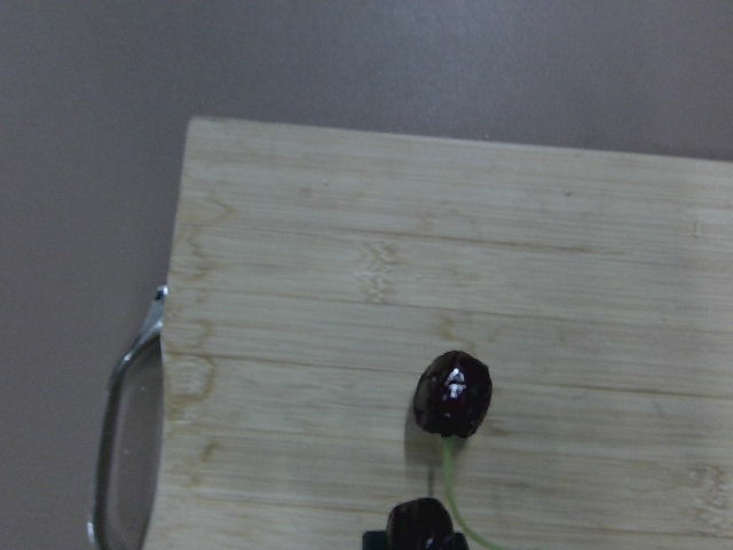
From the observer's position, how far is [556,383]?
0.182 metres

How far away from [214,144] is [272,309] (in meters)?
0.065

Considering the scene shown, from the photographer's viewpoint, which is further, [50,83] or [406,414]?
[50,83]

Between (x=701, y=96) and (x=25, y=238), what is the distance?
0.906ft

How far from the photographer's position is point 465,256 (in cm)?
19.0

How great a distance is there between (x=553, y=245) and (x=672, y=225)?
0.045 metres

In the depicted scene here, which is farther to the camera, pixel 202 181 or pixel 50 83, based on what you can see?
pixel 50 83

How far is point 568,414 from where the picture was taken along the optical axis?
181 mm

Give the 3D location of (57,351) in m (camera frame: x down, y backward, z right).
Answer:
(0.029, -0.195, -0.114)

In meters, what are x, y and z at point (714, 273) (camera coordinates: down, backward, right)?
(0.000, -0.190, 0.124)

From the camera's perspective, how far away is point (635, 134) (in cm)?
21.5

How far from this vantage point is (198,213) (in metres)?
0.190

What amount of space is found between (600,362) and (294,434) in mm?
108

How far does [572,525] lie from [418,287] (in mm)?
94

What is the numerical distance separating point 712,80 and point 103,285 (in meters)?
0.259

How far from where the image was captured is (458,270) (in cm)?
18.9

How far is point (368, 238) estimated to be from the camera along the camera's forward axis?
0.190m

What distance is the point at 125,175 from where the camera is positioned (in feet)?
0.680

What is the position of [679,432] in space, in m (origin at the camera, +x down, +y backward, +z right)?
(0.054, -0.180, 0.106)

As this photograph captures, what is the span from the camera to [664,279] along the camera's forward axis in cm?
18.9
